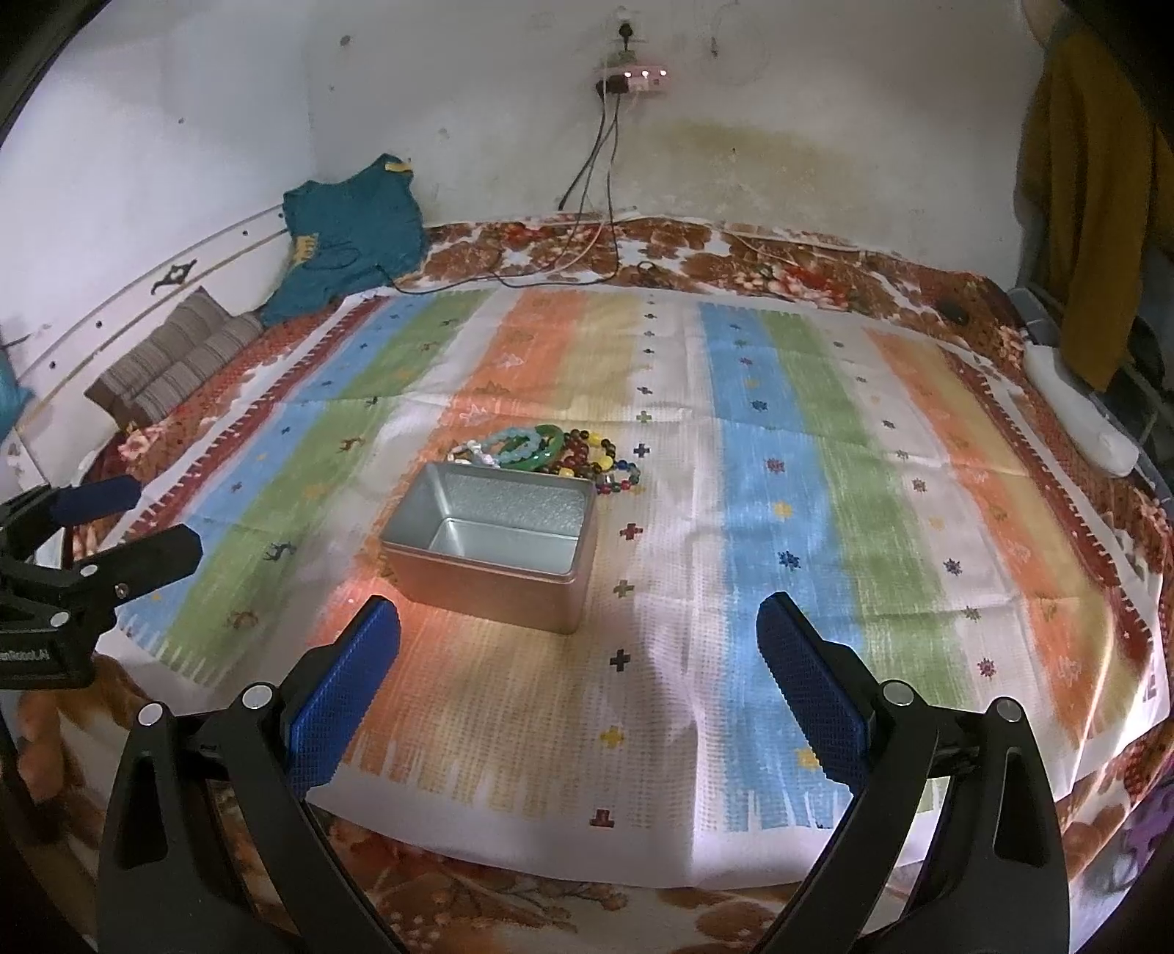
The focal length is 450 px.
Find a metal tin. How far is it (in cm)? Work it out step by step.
Position in the image: (478, 541)
Opposite edges: (475, 615), (500, 470)
Size in pixels = √((500 − 475)² + (615 − 470)²) = 147 px
Physical size ≈ 11.3 cm
Depth = focal length × physical size ÷ size in pixels = 450 × 11.3 ÷ 147 = 34.6 cm
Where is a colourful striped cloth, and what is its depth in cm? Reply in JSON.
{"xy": [841, 461], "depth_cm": 44.3}
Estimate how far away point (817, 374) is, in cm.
58.2
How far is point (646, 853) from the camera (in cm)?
18.2
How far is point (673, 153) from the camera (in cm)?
87.7
